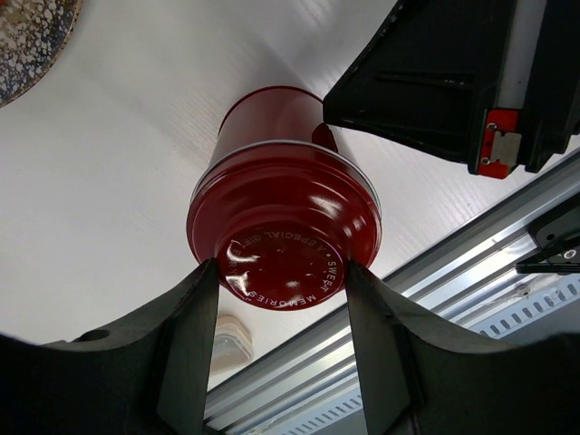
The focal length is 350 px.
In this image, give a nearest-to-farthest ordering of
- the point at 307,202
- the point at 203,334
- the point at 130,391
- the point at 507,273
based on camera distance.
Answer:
1. the point at 130,391
2. the point at 203,334
3. the point at 307,202
4. the point at 507,273

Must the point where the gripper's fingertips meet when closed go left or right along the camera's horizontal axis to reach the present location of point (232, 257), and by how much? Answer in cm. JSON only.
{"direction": "left", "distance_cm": 2.1}

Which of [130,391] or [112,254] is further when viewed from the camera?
[112,254]

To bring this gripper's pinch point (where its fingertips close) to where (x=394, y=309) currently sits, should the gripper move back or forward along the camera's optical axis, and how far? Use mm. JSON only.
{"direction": "back", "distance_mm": 58}

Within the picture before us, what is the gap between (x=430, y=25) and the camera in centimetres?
12.1

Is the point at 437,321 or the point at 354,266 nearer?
the point at 437,321

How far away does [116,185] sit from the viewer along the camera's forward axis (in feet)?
0.828

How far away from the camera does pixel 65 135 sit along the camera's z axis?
0.231 meters

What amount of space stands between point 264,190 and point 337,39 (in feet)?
0.422

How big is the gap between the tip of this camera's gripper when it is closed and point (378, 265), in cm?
17.3

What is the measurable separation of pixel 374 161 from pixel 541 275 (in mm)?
197

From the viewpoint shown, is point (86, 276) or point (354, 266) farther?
point (86, 276)

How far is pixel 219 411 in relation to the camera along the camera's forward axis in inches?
16.39

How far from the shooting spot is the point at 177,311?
8.8cm

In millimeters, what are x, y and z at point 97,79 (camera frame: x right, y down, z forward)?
(-118, -86, 213)

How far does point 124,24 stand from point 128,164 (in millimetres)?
87

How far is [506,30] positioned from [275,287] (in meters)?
0.112

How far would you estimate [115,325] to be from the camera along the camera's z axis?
79 millimetres

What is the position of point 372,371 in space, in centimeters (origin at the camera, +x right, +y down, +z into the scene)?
(2.4, 4.4, 10.3)

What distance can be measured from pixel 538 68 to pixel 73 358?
112mm

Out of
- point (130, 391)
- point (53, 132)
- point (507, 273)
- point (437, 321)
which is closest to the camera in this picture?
point (130, 391)

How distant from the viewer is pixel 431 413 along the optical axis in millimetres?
66

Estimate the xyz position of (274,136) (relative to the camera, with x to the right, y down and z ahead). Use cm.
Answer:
(-0.7, -3.5, 14.8)

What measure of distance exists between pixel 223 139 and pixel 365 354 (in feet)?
0.402

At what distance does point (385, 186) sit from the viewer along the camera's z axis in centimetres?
26.2

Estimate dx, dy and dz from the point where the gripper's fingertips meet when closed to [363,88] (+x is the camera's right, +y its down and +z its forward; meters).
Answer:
(0.033, -0.076, 0.001)

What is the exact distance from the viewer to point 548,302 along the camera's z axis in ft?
1.094
